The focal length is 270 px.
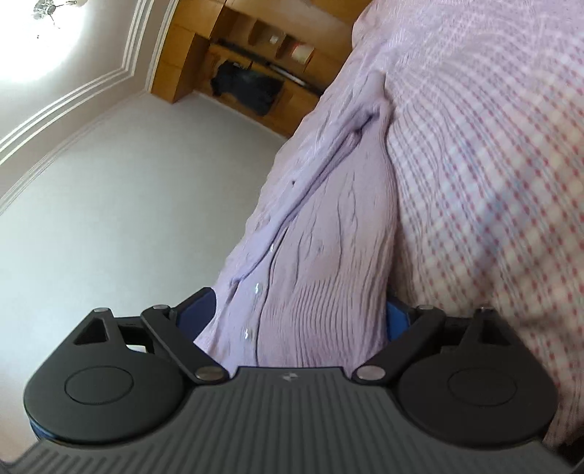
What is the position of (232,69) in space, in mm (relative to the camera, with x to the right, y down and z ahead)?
(-870, -2368, 3081)

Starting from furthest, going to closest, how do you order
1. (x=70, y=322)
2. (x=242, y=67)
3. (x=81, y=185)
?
(x=242, y=67)
(x=81, y=185)
(x=70, y=322)

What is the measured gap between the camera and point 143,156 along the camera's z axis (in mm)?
2768

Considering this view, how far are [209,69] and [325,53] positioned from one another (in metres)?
1.839

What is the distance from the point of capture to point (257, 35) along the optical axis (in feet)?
8.994

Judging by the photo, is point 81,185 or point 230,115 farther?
point 230,115

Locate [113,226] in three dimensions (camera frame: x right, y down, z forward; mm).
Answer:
(-1748, -173, 2179)

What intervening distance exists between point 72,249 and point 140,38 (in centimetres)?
271.9

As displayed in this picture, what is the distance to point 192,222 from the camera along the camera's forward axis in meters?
2.653

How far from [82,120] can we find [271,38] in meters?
2.569

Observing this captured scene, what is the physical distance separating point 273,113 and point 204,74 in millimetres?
1252

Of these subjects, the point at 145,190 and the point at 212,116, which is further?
the point at 212,116

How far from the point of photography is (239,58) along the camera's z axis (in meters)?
3.054

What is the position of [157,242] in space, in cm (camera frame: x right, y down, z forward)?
(-131.8, -1.7, 234.3)

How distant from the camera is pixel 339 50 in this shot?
2.356m

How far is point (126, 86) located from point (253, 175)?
233.5 cm

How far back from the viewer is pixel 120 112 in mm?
2940

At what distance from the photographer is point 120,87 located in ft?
8.848

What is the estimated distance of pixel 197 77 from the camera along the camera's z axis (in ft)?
11.116

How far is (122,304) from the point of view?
6.174 ft

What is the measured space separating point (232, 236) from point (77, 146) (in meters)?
2.270

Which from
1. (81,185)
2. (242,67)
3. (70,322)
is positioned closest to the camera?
(70,322)

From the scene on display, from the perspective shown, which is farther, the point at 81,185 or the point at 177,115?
the point at 177,115
